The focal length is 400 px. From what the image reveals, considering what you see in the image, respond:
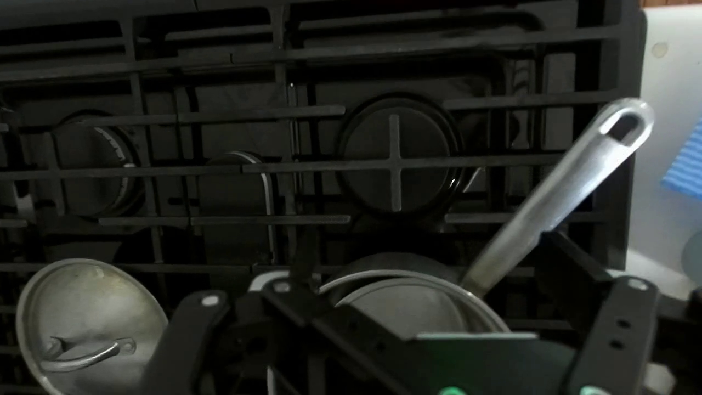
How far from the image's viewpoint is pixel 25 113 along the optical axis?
0.474 metres

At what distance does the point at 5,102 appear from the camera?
0.471m

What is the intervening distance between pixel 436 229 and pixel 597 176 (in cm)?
17.8

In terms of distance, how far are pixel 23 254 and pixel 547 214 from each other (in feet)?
1.853

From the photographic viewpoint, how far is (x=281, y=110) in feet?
1.237

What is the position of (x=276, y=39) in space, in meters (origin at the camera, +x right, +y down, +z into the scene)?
(-0.070, -0.147, 0.366)

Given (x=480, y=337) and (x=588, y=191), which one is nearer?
(x=480, y=337)

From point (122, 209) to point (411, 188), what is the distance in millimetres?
325

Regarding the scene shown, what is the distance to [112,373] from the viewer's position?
0.447 m

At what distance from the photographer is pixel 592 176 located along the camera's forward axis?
23.8 cm

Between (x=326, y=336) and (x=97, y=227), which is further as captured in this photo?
(x=97, y=227)

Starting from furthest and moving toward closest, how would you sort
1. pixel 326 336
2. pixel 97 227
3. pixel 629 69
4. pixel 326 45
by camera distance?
pixel 97 227, pixel 326 45, pixel 629 69, pixel 326 336

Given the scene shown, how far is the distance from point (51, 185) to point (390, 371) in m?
0.512

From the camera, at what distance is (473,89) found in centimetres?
38.2

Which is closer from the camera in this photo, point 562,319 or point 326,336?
point 326,336

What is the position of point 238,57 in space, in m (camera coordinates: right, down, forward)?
(-0.105, -0.131, 0.371)

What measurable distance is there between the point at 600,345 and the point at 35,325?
55.4cm

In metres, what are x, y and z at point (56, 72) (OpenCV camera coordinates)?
(-0.295, -0.127, 0.400)

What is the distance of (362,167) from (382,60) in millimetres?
102

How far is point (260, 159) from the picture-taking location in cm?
42.3

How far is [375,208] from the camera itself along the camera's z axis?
39.8 cm

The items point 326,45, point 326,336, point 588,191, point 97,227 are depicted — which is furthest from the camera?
point 97,227

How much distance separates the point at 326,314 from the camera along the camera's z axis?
0.312 feet
